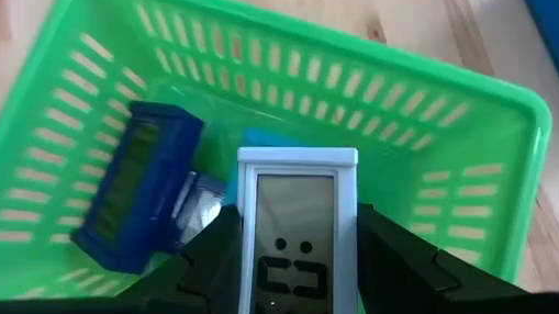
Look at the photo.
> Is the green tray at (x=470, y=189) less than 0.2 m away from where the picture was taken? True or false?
true
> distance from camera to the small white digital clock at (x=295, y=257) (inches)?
3.9 in from the camera.
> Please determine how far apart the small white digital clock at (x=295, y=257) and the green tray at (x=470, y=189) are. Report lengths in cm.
~6.7 cm
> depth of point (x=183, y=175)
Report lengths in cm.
It's roughly 13.7 cm from the lens.
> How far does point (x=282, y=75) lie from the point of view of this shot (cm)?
13.0 cm from the camera.
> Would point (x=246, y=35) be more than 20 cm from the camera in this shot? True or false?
false
